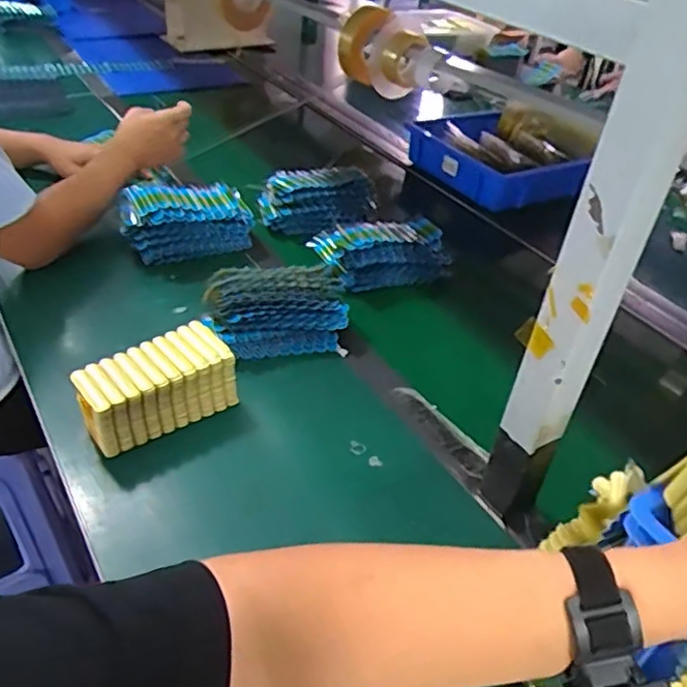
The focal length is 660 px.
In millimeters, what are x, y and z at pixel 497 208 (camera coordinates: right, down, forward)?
(278, -245, 1192)

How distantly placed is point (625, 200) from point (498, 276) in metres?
0.877

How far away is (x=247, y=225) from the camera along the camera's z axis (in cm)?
99.0

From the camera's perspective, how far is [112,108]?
135.0 centimetres

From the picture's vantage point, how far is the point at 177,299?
90.4 cm

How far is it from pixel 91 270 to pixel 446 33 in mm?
1530

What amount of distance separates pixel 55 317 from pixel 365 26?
2.845 ft

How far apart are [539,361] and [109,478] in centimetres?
43.4

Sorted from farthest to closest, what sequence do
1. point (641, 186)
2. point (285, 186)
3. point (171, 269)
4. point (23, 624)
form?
point (285, 186), point (171, 269), point (641, 186), point (23, 624)

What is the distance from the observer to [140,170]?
1057mm

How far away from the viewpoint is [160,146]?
105.2 centimetres

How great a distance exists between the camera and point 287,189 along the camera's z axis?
1.074 meters

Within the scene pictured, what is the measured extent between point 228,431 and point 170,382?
97mm

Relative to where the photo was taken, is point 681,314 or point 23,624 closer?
point 23,624

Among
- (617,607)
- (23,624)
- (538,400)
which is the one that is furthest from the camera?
(538,400)

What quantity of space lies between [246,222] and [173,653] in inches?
29.12

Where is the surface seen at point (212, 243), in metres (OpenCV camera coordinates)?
(-0.193, -0.147, 0.968)

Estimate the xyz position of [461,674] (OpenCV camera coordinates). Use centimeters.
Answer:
(6.7, 18.7, 37.3)

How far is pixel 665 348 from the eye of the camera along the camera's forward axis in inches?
41.32

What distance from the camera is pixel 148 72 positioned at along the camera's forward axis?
61.00 inches

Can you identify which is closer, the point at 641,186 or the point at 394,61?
the point at 641,186

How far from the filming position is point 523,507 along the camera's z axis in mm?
660
